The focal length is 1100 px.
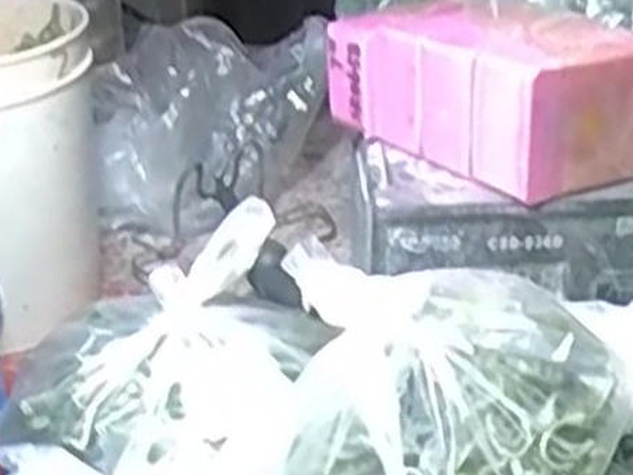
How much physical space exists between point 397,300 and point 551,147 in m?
0.10

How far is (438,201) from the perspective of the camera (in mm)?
398

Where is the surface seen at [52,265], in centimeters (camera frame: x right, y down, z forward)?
(-11.7, 1.2, 48.3)

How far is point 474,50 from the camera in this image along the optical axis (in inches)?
15.94

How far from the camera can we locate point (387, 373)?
12.25 inches

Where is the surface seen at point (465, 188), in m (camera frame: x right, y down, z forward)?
(0.056, -0.018, 0.414)

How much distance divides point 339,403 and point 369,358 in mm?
16

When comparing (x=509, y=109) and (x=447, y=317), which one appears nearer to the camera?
(x=447, y=317)

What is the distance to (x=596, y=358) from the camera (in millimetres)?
316

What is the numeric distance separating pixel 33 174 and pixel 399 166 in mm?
152

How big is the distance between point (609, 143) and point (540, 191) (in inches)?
1.25

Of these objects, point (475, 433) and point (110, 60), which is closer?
point (475, 433)

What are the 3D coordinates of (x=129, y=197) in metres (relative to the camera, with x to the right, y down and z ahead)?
(-0.098, -0.021, 0.570)

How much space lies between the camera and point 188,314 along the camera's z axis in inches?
15.55

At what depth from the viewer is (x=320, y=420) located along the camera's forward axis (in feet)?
1.02

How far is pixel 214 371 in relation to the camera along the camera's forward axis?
15.13 inches

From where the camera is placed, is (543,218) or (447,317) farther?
(543,218)

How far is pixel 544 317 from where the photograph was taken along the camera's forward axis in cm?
33.3

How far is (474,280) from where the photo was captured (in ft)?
1.08

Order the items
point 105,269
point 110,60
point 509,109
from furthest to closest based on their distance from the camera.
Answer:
point 110,60
point 105,269
point 509,109

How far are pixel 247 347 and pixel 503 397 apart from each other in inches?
4.38

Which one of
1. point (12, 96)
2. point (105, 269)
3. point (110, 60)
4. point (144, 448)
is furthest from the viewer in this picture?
point (110, 60)

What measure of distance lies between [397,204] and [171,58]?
21.6cm
